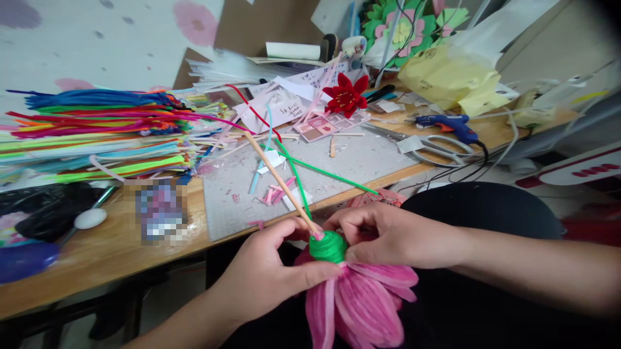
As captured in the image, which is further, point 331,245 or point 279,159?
point 279,159

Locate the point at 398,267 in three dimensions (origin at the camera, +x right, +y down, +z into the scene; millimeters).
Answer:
(76, 109, 131)

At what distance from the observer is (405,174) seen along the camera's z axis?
0.967ft

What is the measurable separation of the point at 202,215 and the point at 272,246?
0.23m

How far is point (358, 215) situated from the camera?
0.493 feet

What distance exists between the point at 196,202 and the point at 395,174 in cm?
40.9

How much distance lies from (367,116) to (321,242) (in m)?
0.42

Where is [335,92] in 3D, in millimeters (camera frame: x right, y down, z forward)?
(65, -279, 394)

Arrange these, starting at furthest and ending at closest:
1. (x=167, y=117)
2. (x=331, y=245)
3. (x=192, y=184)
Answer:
(x=192, y=184) > (x=167, y=117) > (x=331, y=245)

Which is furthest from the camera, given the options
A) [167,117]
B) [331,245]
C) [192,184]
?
[192,184]

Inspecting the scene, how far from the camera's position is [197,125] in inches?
17.65

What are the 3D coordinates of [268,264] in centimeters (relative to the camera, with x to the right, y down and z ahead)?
(-3.6, 10.4, 12.8)

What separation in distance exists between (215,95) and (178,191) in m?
0.47

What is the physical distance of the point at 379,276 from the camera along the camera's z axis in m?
0.12

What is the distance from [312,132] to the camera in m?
0.39

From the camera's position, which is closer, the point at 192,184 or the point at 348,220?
the point at 348,220

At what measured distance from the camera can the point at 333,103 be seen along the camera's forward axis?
0.42m

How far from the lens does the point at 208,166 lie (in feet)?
1.21

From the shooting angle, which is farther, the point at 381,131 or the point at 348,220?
the point at 381,131

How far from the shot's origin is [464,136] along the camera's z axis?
0.32 m

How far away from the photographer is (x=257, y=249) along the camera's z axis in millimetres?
136

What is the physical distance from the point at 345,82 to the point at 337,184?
0.34m

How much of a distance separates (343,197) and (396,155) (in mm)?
168
